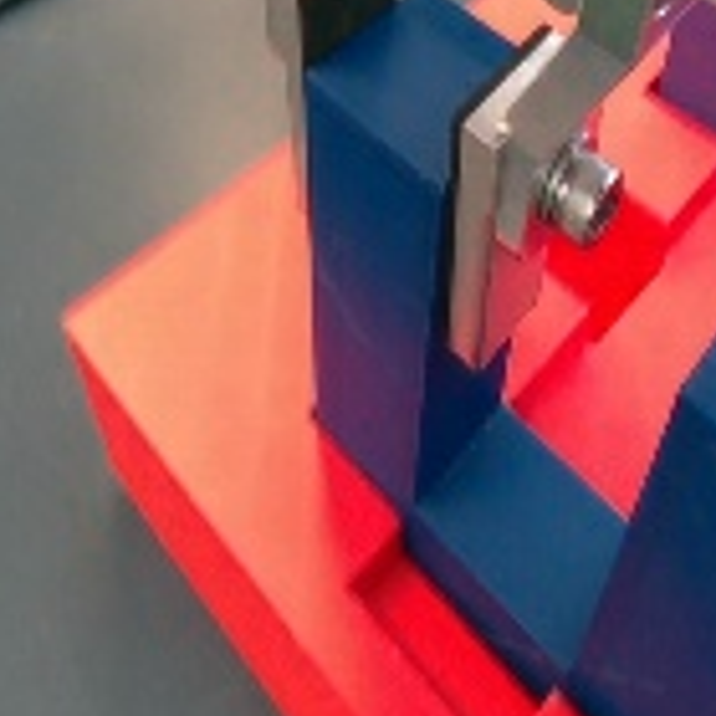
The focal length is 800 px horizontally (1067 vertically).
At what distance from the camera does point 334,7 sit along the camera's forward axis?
0.13 metres

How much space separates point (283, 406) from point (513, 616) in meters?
0.07

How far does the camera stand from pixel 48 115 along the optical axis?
344mm

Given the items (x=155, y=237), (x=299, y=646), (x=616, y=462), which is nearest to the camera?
(x=299, y=646)

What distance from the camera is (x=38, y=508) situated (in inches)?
9.52

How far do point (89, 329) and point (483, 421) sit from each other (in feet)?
0.33

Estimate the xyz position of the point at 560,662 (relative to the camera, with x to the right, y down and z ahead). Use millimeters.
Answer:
(40, 46, 157)

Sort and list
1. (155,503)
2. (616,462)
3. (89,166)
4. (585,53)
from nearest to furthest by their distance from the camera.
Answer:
(585,53) → (616,462) → (155,503) → (89,166)

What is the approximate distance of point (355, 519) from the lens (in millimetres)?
172

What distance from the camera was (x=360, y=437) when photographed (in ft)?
0.57

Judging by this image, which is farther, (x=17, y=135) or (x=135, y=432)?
(x=17, y=135)

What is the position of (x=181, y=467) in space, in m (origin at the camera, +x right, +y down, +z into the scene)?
(-0.040, 0.019, 0.181)

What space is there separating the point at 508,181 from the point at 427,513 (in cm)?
7.3

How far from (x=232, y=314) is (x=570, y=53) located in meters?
0.11

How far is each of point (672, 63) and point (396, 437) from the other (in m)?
0.14

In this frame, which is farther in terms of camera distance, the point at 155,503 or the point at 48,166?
the point at 48,166

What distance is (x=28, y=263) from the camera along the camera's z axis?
29.8 centimetres

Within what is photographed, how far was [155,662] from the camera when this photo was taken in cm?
21.4

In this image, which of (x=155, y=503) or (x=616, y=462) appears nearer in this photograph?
(x=616, y=462)

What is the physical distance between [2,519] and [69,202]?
0.363 feet

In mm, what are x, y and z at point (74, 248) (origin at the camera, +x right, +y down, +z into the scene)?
(-106, -31, 301)

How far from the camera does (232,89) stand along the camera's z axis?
34.8 centimetres

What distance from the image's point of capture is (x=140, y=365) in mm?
197
